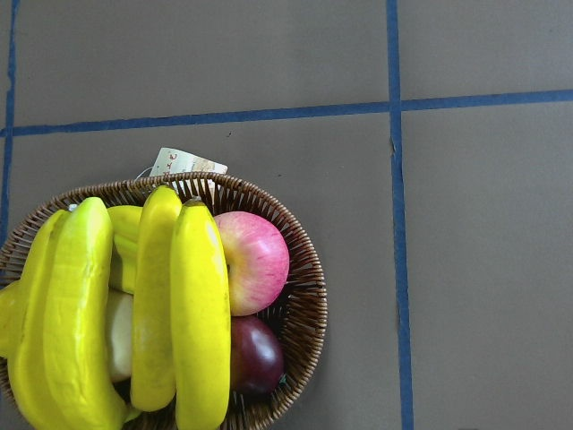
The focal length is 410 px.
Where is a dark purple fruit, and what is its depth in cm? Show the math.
Position in the image: (257, 362)
Endpoints: (257, 318), (257, 394)
Apparent size = 394 - 318 = 76 px
Real size ≈ 5.8 cm
Depth = focal length * real size / apparent size = 410 * 5.8 / 76 = 31.3 cm
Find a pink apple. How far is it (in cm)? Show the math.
Position in the image: (253, 244)
Endpoints: (247, 212), (264, 307)
Apparent size = sqrt((264 - 247)^2 + (307 - 212)^2) = 97 px
Real size ≈ 7.5 cm
Depth = focal length * real size / apparent size = 410 * 7.5 / 97 = 31.7 cm
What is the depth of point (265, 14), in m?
0.410
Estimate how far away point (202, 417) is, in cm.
28.7
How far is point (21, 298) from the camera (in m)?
0.312
